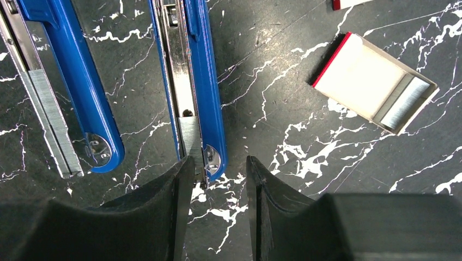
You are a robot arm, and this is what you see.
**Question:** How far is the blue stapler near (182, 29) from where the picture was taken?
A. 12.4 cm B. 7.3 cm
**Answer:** A. 12.4 cm

